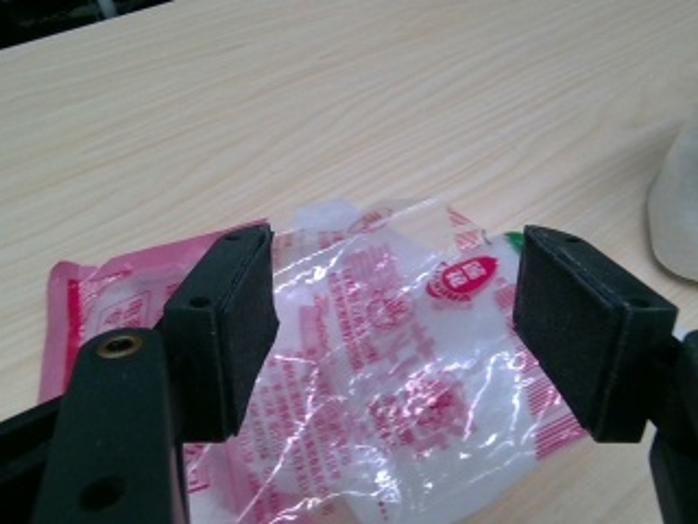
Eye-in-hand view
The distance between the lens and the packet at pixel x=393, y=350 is 16.3 centimeters.
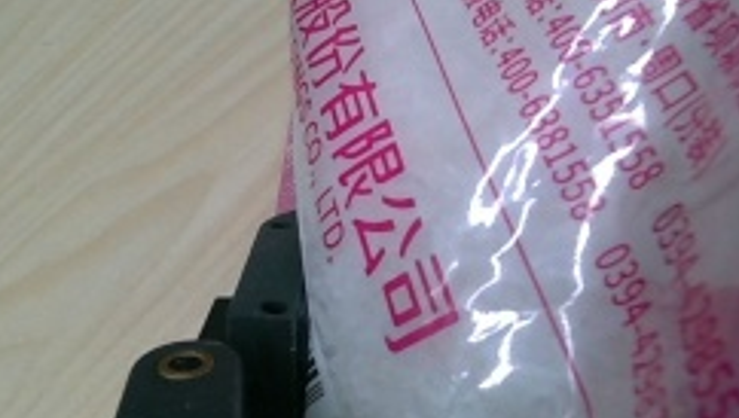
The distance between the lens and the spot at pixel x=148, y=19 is 21.3 centimeters.
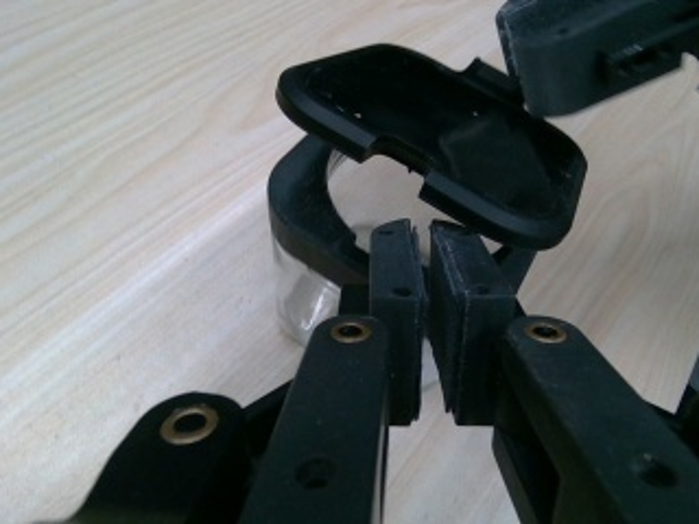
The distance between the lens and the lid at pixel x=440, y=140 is 13.1 centimeters.
